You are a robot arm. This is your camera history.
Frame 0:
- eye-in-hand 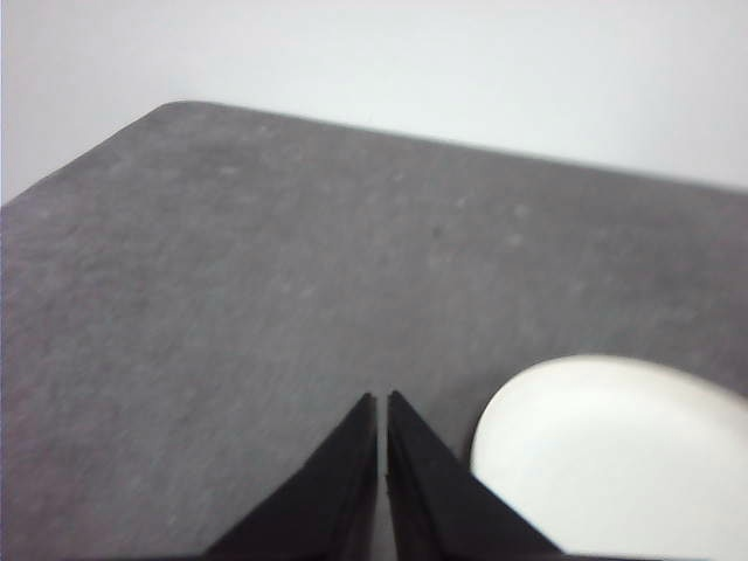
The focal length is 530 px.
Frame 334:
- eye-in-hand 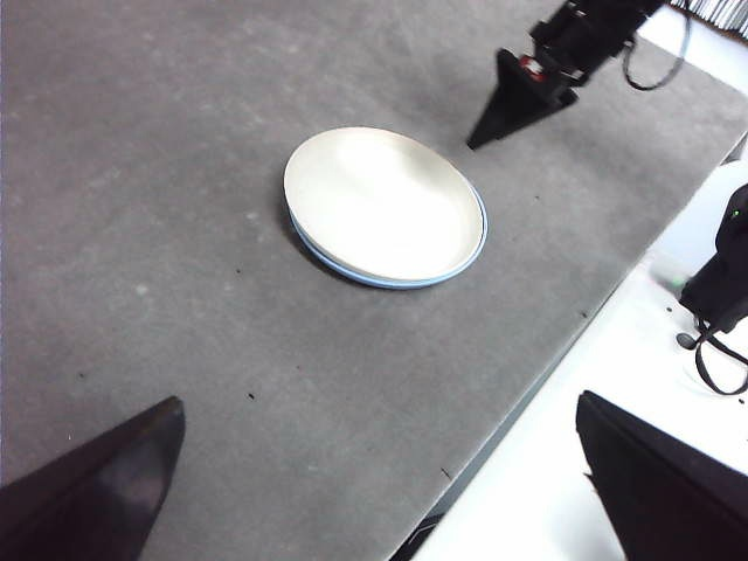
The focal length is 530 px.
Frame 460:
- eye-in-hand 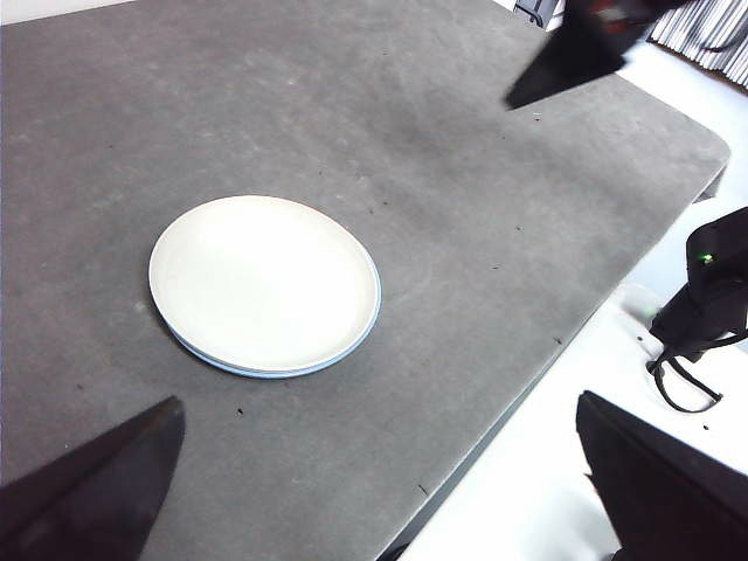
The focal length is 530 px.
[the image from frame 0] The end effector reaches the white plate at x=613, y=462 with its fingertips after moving 123 mm to the right, 121 mm down and 129 mm forward.
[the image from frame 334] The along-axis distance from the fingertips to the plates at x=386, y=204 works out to 440 mm.
